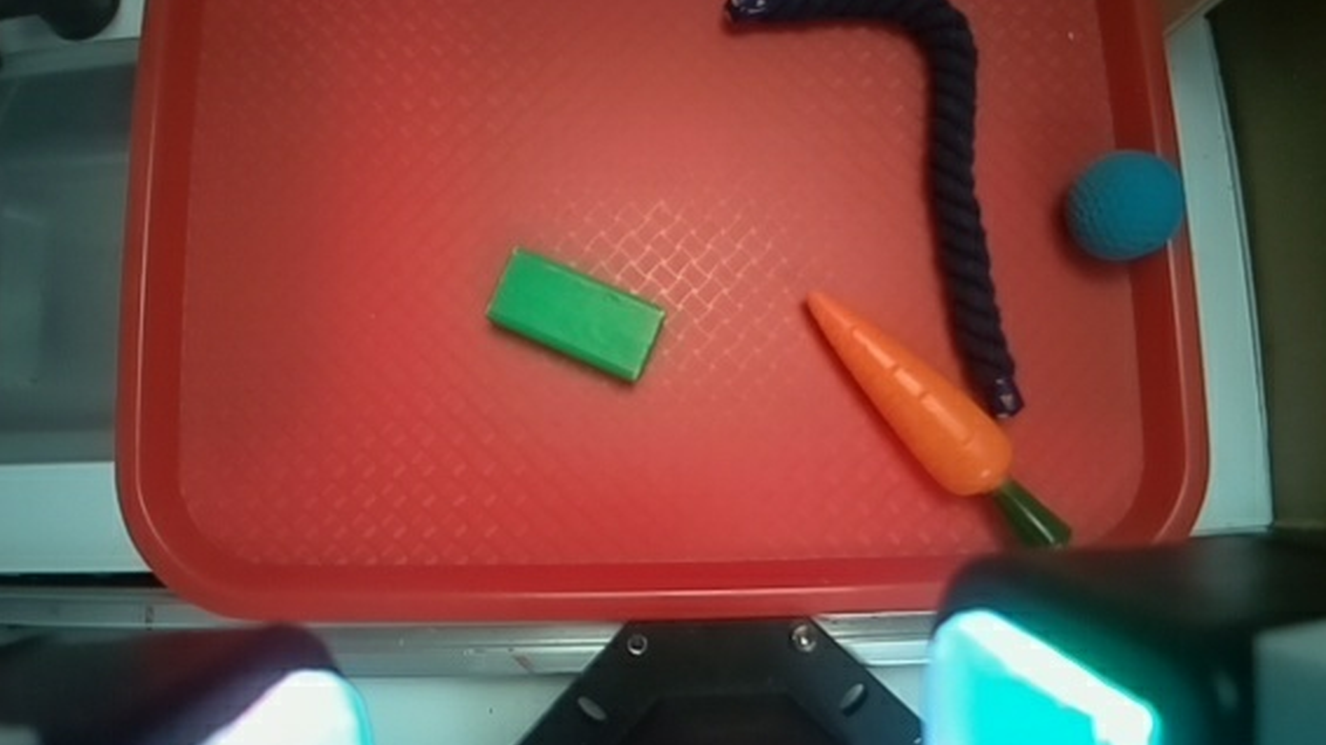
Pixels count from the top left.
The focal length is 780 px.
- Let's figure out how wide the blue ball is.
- approx. 0.042 m
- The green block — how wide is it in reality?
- approx. 0.030 m
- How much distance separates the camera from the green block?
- approx. 0.286 m
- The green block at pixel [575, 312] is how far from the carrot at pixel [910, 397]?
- approx. 0.128 m
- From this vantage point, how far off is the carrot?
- approx. 0.285 m
